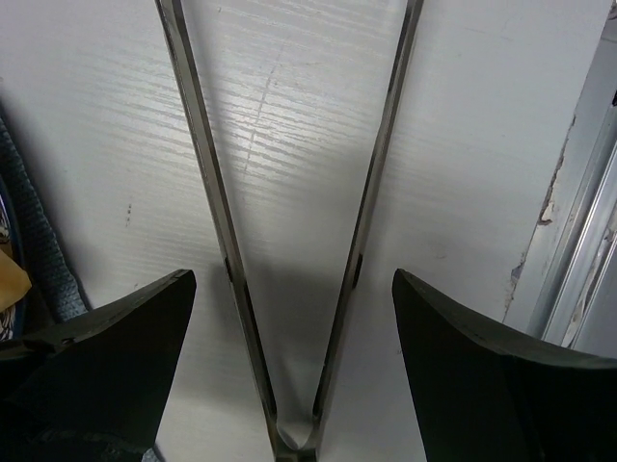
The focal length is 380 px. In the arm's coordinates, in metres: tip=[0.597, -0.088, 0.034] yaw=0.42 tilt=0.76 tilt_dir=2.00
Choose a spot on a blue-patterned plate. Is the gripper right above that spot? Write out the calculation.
Blue-patterned plate: pixel (12, 318)
Going straight down, the gripper lands at: (294, 269)
Error right in the image ≈ -0.107 m
Error up in the image ≈ -0.015 m
Image right, in the arm's axes = (cos(yaw), sin(yaw)) = (cos(0.42), sin(0.42)) = (0.913, 0.408)
Image up, in the arm's axes = (-sin(yaw), cos(yaw)) = (-0.408, 0.913)
Move = error right * image right + error up * image up = -0.107 * (0.913, 0.408) + (-0.015) * (-0.408, 0.913) = (-0.092, -0.057) m
New position = tip + move = (0.597, -0.088) + (-0.092, -0.057) = (0.505, -0.145) m
Length of the move = sqrt((-0.092)^2 + (-0.057)^2) = 0.108 m
Lined up (within 0.02 m)? 0.108 >= 0.02, so no
